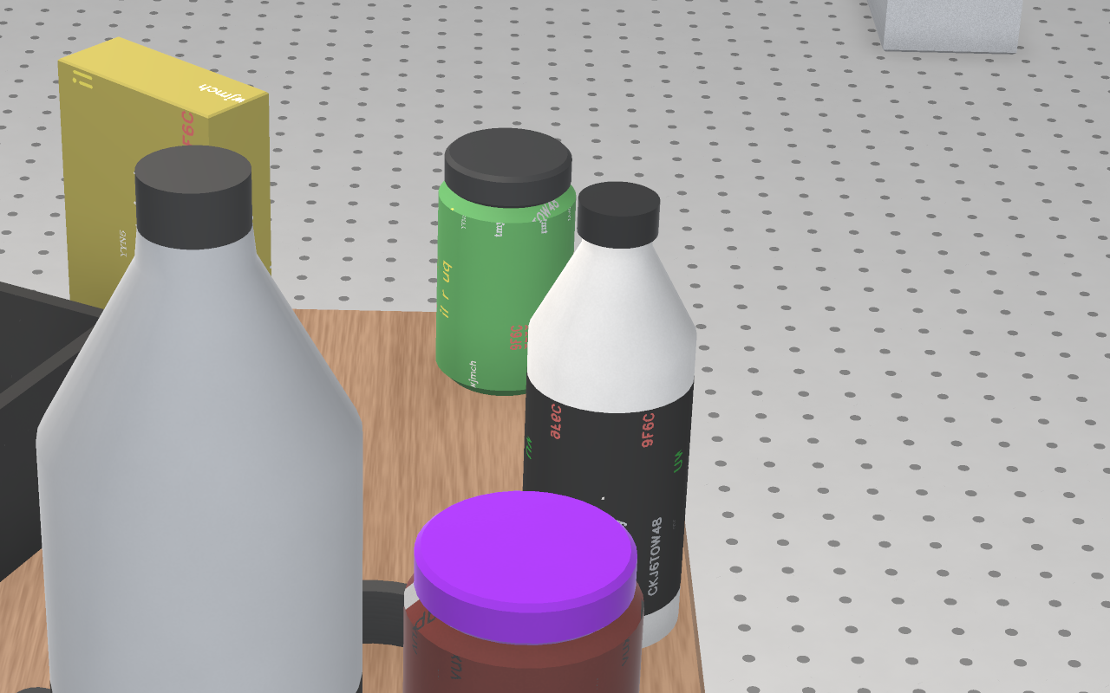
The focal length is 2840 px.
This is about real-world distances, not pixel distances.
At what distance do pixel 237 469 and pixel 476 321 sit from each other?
0.518 meters

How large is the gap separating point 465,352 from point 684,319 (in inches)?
8.79

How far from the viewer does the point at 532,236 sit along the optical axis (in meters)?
1.228

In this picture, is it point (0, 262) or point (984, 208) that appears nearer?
point (0, 262)

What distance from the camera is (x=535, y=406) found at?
106.1 cm

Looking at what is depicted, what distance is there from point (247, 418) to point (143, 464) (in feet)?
0.096

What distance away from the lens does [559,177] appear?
1227 mm

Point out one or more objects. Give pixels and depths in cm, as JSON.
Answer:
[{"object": "bottle", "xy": [617, 388], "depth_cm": 103.8}]

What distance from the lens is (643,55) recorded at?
3705 mm

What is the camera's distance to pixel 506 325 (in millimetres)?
1246

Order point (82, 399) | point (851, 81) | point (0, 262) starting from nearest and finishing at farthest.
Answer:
point (82, 399), point (0, 262), point (851, 81)

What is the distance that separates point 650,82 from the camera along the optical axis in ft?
11.892

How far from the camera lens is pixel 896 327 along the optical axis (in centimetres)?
305.4

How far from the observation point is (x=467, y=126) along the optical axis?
3484mm

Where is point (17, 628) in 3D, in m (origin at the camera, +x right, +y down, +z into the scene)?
(-0.207, 0.109, 1.095)

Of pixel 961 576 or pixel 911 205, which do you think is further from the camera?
pixel 911 205

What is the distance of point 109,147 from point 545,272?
0.656 feet

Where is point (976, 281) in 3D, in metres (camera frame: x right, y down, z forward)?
(0.469, -0.073, 3.158)
